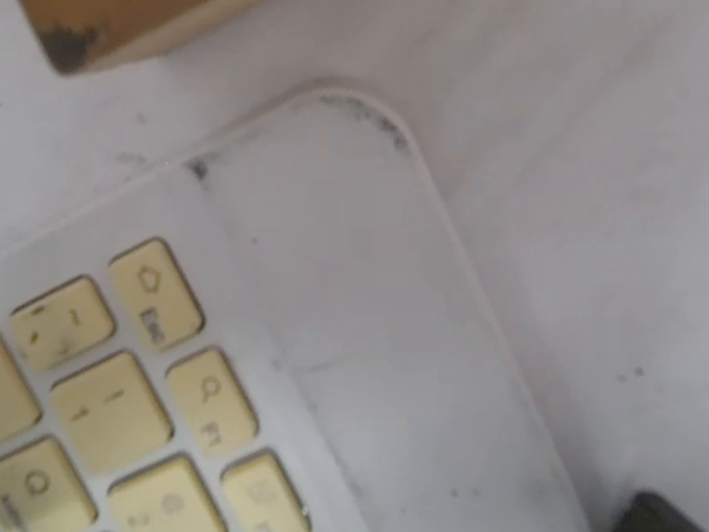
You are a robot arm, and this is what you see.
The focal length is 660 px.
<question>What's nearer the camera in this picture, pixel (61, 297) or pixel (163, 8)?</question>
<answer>Pixel (163, 8).</answer>
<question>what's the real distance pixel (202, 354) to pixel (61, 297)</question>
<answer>0.9in.</answer>
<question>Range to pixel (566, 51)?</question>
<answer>3.4in.</answer>
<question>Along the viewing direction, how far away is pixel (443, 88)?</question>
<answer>3.5in.</answer>
